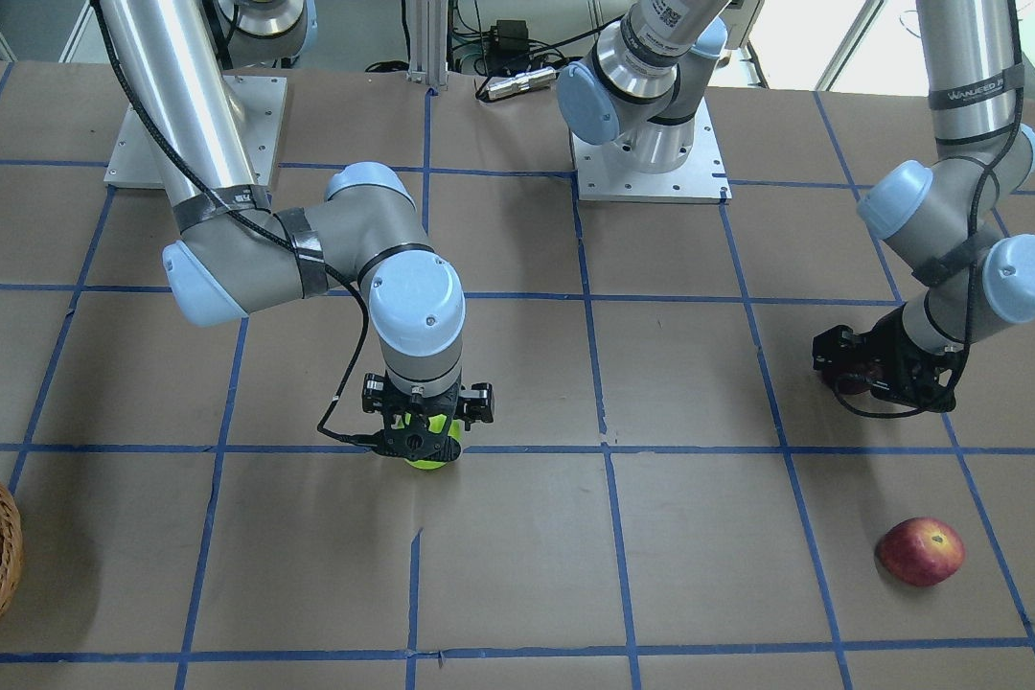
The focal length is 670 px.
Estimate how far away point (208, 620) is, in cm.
74.1
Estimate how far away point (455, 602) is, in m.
0.764
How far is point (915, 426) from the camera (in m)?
0.902
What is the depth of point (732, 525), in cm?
82.4
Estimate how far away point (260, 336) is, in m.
0.926
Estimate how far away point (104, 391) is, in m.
0.871
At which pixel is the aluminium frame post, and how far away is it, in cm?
(427, 34), 110.8 cm
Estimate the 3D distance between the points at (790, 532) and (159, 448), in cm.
79.0
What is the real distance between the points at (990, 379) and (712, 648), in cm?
58.1
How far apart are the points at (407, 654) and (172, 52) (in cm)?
63.2
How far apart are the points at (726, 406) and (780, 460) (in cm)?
9.4
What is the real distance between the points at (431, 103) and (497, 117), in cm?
12.1
